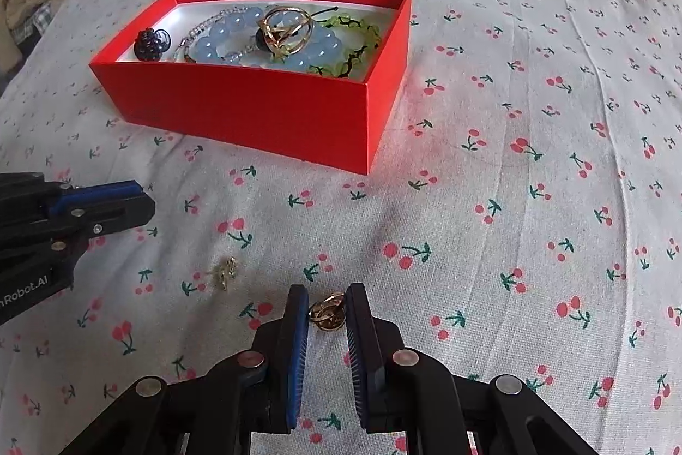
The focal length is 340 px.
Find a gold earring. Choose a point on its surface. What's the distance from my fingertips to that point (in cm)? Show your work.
Where the fingertips would meet: pixel (331, 301), depth ≈ 12.9 cm
Gold earring: pixel (326, 310), depth ≈ 12.2 cm
Ahead = object depth - fingertip depth = 12.2 - 12.9 = -0.7 cm
Right of the fingertips ≈ -0.2 cm
Down from the fingertips ≈ 0.2 cm
Straight-line distance = sqrt(ahead^2 + right^2 + down^2) = sqrt((-0.7)^2 + (-0.2)^2 + 0.2^2) = 0.8 cm
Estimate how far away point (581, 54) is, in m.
0.186
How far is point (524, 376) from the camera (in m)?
0.104
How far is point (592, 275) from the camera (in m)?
0.115
